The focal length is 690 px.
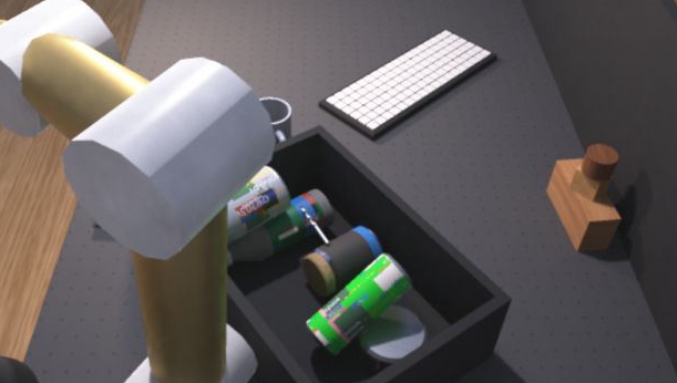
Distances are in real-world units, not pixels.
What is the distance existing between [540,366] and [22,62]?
2.199 feet

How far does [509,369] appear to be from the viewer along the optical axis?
854mm

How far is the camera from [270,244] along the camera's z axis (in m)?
0.934

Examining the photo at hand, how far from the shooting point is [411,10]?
147.7 centimetres

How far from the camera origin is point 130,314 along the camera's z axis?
89.6cm

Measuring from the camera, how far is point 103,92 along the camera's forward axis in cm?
48.4

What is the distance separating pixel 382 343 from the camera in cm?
83.1

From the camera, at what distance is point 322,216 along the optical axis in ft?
3.186

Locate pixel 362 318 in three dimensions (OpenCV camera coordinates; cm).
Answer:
(2.9, 15.1, 81.5)

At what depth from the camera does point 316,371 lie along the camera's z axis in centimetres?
84.1

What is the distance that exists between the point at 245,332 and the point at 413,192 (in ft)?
1.319

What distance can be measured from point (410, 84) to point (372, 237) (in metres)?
0.431

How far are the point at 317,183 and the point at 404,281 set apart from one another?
284mm

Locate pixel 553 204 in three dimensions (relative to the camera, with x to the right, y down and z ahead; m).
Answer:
(0.334, 0.020, 1.067)

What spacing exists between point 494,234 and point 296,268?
0.983 ft

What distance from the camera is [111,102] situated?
18.52 inches

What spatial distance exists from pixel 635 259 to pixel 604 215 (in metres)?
0.079

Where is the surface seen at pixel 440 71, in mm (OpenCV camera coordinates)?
(190, -223, 1287)
